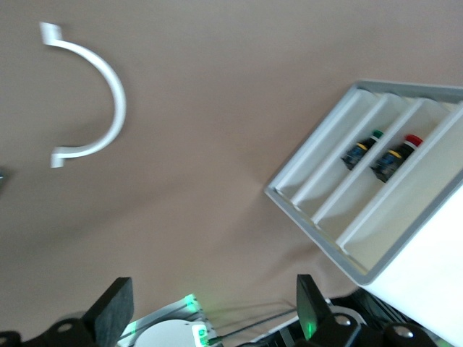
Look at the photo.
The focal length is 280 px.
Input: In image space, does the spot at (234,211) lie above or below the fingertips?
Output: In the picture, the spot at (234,211) is above the fingertips.
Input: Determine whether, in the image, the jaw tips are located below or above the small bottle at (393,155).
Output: In the image, the jaw tips are below the small bottle at (393,155).
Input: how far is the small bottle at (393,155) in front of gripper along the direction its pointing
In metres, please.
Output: Around 0.257 metres to go.
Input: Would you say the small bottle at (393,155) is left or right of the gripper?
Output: The small bottle at (393,155)? right.
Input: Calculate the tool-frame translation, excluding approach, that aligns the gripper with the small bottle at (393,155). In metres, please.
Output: It's 0.248 metres to the right and 0.071 metres up.
